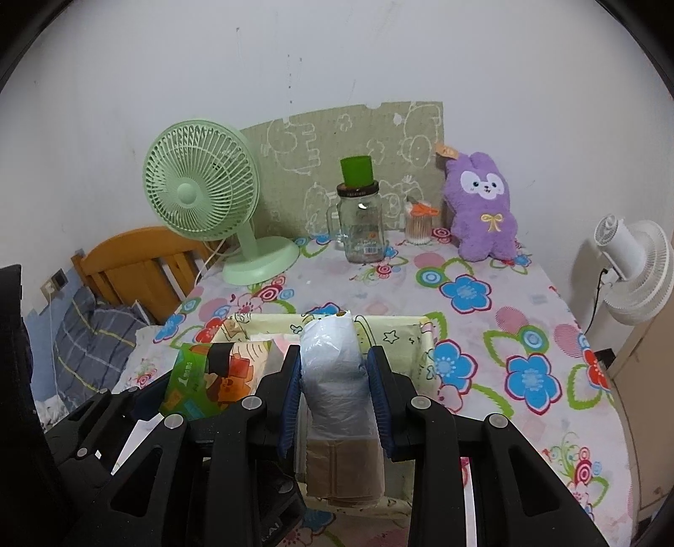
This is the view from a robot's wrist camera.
> Less than 20 cm between the lens and the surface at [401, 255]? (Y/N)
N
> need distance the surface at [431, 362] to the surface at [550, 331]
Use a full sentence.
Measured in 3D, the distance from the surface at [431, 362] to the surface at [550, 331] is 24.5 cm.
> How far from the camera would you say the surface at [431, 362] is? Use a full sentence.
From the viewpoint of this photo, the surface at [431, 362] is 17.1 cm away.
> Tell me the distance from the viewpoint to the surface at [183, 116]. Use a full sentence.
The camera's distance to the surface at [183, 116] comes out to 44.2 cm.
> What's the range from the camera to the surface at [192, 300]? Use a full sentence.
From where the picture was taken, the surface at [192, 300] is about 47.0 cm away.
> The surface at [316, 276] or the surface at [550, 331], farther from camera? Use a full sentence.
Checking the surface at [316, 276] against the surface at [550, 331], the farther from the camera turns out to be the surface at [316, 276].
> How far does the surface at [193, 356] sit from the surface at [401, 255]? Use a full sentence.
The 3D distance between the surface at [401, 255] and the surface at [193, 356] comes to 40.6 cm.
